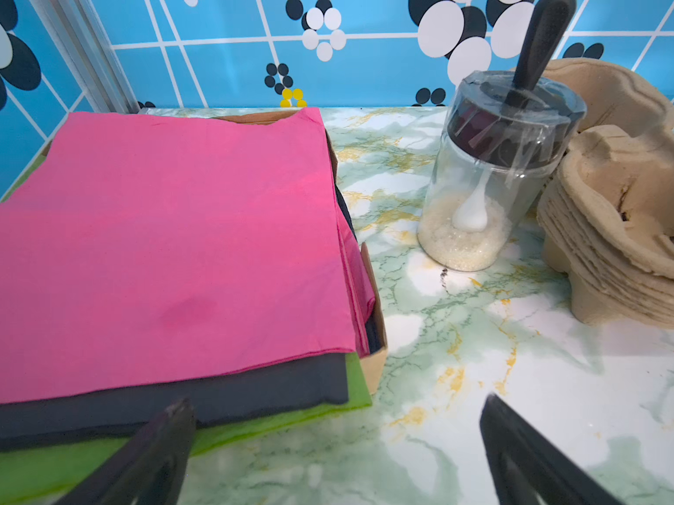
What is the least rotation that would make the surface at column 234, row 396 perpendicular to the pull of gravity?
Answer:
15 degrees
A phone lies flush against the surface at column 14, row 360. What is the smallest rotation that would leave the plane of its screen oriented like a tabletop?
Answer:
9 degrees
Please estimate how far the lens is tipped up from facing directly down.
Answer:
40 degrees
